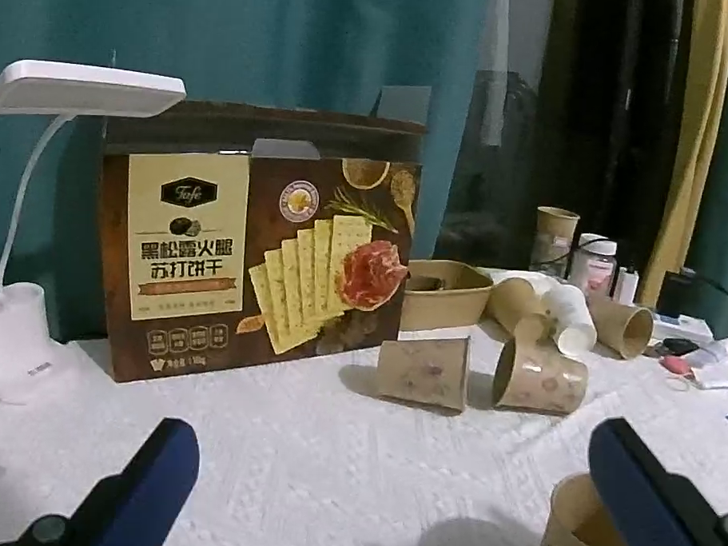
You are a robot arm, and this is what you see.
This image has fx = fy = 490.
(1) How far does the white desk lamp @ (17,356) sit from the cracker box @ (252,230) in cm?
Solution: 26.4 centimetres
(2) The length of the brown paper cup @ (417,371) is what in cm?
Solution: 8.4 centimetres
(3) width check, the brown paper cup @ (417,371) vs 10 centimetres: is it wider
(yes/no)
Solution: no
